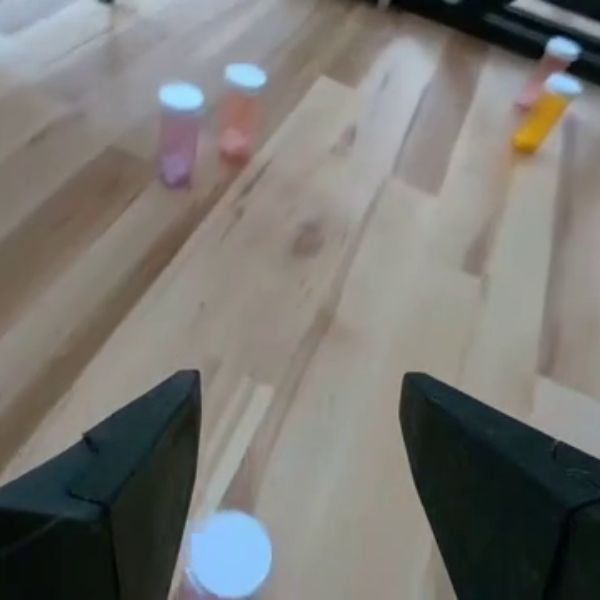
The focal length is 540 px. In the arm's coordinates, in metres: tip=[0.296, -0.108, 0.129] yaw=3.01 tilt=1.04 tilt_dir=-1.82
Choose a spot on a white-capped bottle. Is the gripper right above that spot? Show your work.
White-capped bottle: pixel (224, 554)
Spot straight below the gripper: (242, 524)
Error right in the picture ≈ -0.006 m
Error up in the picture ≈ -0.009 m
Picture right, in the arm's axes = (cos(yaw), sin(yaw)) = (cos(3.01), sin(3.01)) = (-0.991, 0.131)
Picture up, in the arm's axes = (-sin(yaw), cos(yaw)) = (-0.131, -0.991)
Move = error right × picture right + error up × picture up = -0.006 × (-0.991, 0.131) + (-0.009) × (-0.131, -0.991) = (0.007, 0.008) m
Goal = tip + move = (0.296, -0.108) + (0.007, 0.008) = (0.303, -0.100) m
Distance to move = √(0.007² + 0.008²) = 0.011 m
Lined up (within 0.02 m)? 0.011 < 0.02, so yes
